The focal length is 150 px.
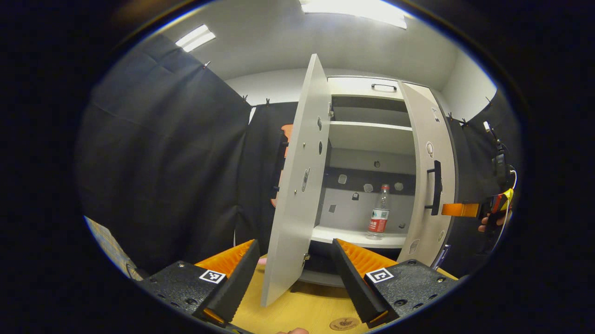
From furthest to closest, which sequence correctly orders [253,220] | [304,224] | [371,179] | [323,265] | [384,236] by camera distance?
[253,220], [371,179], [323,265], [384,236], [304,224]

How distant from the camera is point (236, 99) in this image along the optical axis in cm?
100.6

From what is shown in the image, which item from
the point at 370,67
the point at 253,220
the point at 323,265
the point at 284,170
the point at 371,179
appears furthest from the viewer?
the point at 370,67

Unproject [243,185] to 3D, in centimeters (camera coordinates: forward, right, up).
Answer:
(104.3, -39.4, -13.4)

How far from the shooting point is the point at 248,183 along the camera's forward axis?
1.049 metres

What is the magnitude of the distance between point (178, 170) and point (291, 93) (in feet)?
5.126

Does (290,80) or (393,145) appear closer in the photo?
(393,145)

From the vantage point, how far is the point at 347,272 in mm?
82

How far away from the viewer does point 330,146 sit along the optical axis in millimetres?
688

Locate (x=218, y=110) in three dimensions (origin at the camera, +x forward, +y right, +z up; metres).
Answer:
(0.842, -0.532, 0.457)

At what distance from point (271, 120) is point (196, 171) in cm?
76.5

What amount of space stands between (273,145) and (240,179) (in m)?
0.386

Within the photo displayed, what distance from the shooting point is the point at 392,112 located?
52.2cm

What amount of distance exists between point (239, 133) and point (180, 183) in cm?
63.9

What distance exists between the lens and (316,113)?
0.335 meters

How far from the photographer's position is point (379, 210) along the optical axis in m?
0.422

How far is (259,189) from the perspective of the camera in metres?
1.073

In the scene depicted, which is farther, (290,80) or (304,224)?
(290,80)

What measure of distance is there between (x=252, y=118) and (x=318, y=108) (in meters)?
1.030

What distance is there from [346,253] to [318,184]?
0.302 metres

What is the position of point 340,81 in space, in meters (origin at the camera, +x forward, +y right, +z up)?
(0.537, 0.199, 0.449)

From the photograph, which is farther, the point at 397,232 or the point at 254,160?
the point at 254,160

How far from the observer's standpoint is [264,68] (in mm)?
1774
